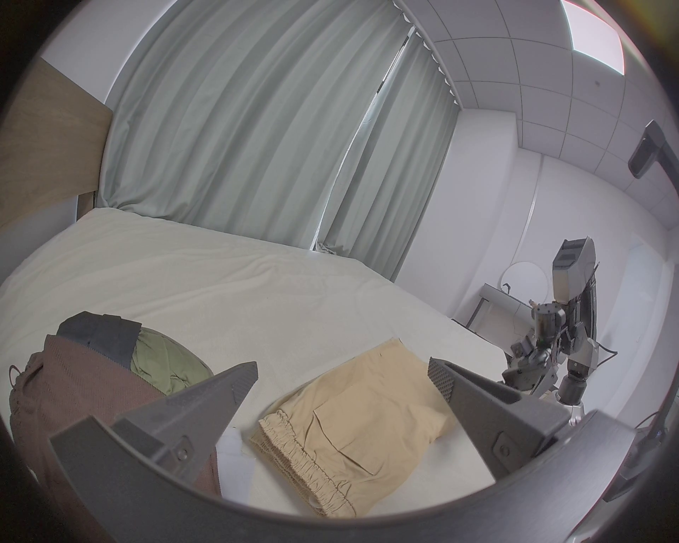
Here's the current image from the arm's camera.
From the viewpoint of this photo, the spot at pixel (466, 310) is 2074 mm away.
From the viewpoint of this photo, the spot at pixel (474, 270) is 1909 mm away.
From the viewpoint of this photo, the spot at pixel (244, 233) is 1076 mm away.
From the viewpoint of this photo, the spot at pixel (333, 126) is 1053 mm away.
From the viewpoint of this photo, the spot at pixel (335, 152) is 1170 mm away.
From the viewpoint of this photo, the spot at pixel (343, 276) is 1058 mm away.
